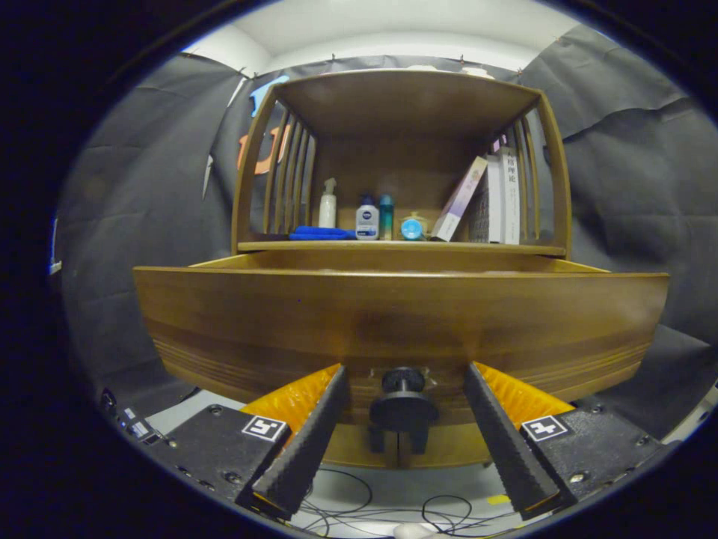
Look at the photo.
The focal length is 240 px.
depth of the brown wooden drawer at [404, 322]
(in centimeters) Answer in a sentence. The distance between the lens and the brown wooden drawer at [404, 322] is 13.4 centimeters.
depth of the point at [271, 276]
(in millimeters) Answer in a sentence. The camera is separated from the point at [271, 276] by 139 millimeters.
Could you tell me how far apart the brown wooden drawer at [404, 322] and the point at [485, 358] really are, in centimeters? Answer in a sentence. Going straight from the brown wooden drawer at [404, 322] to the point at [485, 358] covers 6.4 centimeters.
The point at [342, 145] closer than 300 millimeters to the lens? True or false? false
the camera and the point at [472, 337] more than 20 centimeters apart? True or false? false
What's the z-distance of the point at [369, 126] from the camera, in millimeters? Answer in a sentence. The point at [369, 126] appears at a camera distance of 563 millimeters.
